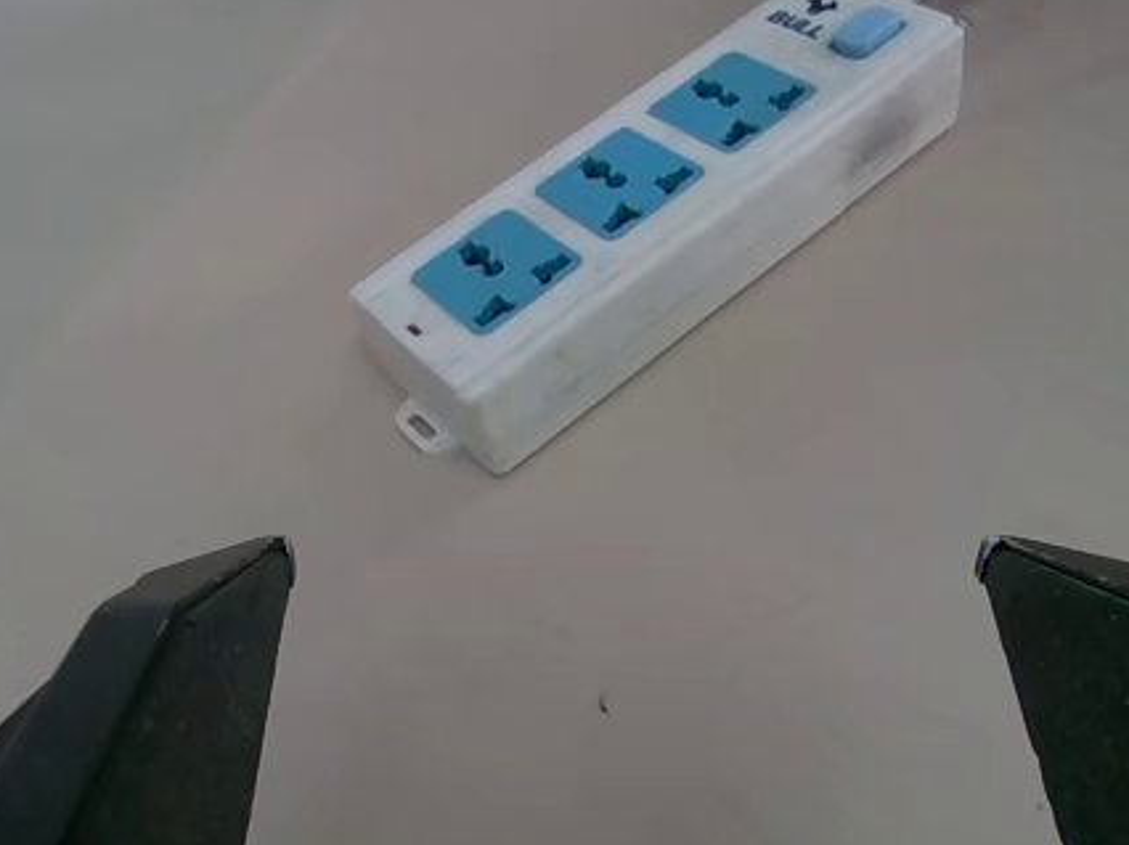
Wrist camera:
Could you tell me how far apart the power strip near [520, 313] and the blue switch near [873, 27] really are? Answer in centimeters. ~12.6 centimetres.
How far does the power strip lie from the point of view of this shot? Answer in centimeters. ~24.8 centimetres.
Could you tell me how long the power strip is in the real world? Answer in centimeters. ~17.3 centimetres.
